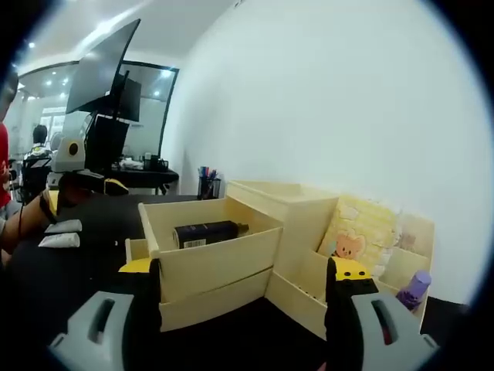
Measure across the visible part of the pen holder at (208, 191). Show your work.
Real span ≈ 8.2 cm
Edge pixels: (198, 188), (218, 190)
Span in pixels = √((218 − 198)² + (190 − 188)²) = 20 px
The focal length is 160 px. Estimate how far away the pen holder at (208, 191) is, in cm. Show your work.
Distance from the camera = focal length × real span / span in pixels = 160 × 8.2 / 20 = 65.6 cm
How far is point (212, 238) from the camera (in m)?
0.202
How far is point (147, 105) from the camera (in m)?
1.944
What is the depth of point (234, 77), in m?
0.668
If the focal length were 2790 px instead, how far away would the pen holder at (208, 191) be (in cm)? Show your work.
Distance from the camera = focal length × real span / span in pixels = 2790 × 8.2 / 20 = 1143.9 cm
